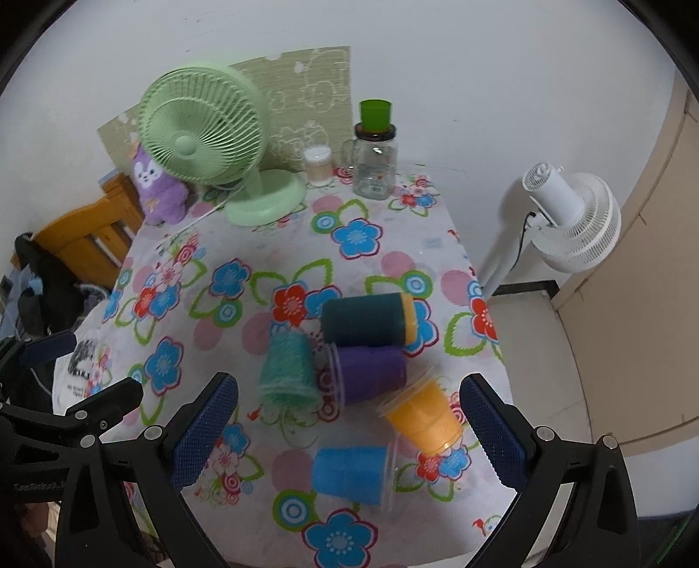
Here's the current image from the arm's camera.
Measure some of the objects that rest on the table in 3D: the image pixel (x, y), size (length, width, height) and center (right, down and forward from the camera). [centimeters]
orange plastic cup: [421, 412]; [7.7, 6.2, 7.2]; [7.5, 14.5, 24.8] cm
teal plastic cup: [287, 379]; [8.3, 6.9, 7.1]; [-6.1, 10.0, 28.8] cm

